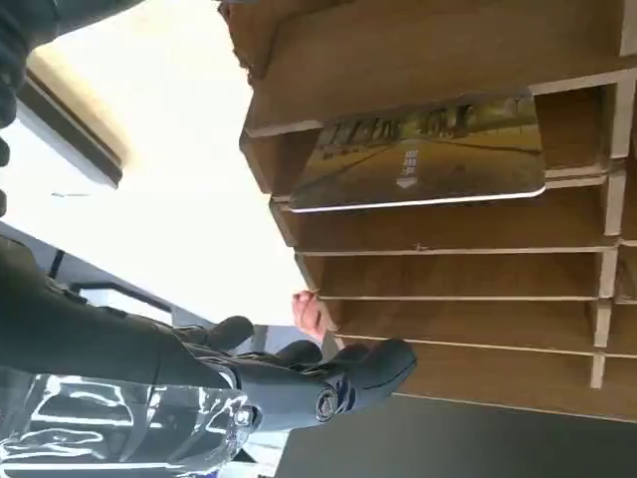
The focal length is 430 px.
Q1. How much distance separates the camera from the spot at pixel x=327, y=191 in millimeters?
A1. 102

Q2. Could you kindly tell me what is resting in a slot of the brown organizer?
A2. A card with a printed picture

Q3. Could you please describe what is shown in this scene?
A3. A dark robotic hand is reaching near a brown organizer divided into several slots. A card with a yellowish-brown picture and white markings sits in one of the slots. A bright white area and part of a person's hand are visible in the background.

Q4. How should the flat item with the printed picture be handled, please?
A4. Grip it gently by its edges and slide it straight out without bending it.

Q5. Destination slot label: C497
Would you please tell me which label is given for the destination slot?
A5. The destination slot label is C497.

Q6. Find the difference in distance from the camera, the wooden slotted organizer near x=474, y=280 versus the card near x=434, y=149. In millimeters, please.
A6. 58

